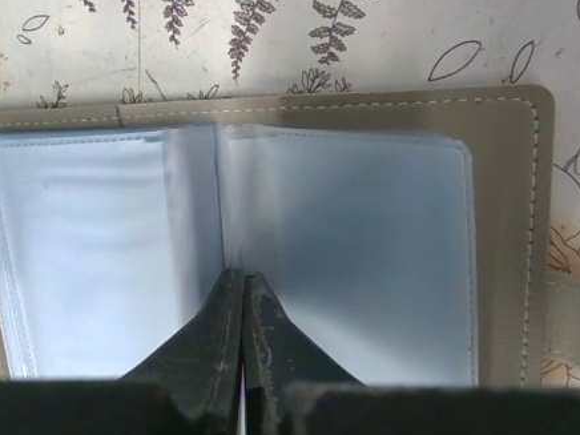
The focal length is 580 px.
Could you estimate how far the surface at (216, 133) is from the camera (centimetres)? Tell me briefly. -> That's 14.3 centimeters.
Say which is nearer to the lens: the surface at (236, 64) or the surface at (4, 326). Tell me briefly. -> The surface at (236, 64) is closest.
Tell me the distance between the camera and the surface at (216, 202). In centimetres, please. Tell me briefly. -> 14.5 centimeters, roughly.
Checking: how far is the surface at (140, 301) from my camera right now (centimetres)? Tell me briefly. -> About 14.9 centimeters from the camera.
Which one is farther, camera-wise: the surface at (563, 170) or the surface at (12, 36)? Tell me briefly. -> The surface at (12, 36) sits farther back.
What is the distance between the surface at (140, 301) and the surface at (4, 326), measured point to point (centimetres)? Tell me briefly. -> Close to 5.2 centimeters.
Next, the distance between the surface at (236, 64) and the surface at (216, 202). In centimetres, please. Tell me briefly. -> The distance is about 3.5 centimeters.
